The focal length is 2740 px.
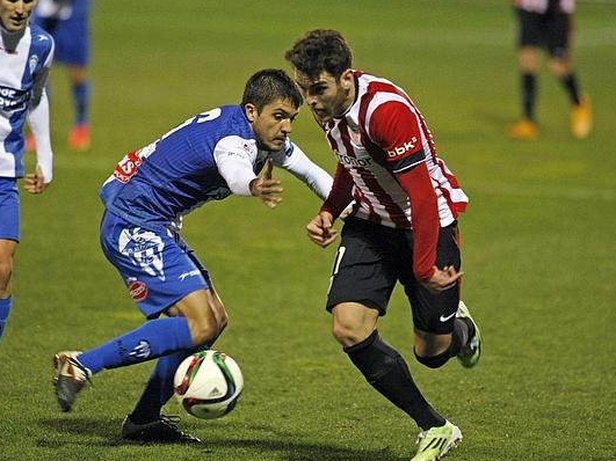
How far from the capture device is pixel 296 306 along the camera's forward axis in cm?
1944

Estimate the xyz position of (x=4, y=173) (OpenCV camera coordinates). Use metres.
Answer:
(-1.61, -0.30, 14.49)

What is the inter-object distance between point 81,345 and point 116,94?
77.8 ft

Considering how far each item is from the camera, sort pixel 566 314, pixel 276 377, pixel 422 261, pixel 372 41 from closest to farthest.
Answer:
1. pixel 422 261
2. pixel 276 377
3. pixel 566 314
4. pixel 372 41

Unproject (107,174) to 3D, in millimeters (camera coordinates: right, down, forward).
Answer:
(-2109, -591, 28775)

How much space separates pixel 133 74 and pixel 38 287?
80.8 ft

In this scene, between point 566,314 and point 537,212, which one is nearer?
point 566,314

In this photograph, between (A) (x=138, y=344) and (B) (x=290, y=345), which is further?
(B) (x=290, y=345)

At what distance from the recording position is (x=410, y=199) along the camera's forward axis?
1202 centimetres

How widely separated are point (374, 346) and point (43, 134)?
3219 mm

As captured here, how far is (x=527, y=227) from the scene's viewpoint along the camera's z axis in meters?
25.1

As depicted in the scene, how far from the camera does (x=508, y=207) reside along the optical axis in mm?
26897

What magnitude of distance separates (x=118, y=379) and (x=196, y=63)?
31.8m

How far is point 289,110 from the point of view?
12.3m

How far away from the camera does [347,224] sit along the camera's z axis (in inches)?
523

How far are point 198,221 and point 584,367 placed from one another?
9.29 m

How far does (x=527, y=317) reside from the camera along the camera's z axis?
18.8 metres

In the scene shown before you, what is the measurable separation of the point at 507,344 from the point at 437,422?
5209mm

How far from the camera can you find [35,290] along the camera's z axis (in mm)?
19666

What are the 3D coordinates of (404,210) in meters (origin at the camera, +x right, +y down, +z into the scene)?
(0.46, -0.10, 12.94)

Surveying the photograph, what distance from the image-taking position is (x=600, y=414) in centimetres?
1439

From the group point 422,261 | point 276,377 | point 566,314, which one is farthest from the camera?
point 566,314

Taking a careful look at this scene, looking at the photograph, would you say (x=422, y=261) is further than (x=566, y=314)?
No
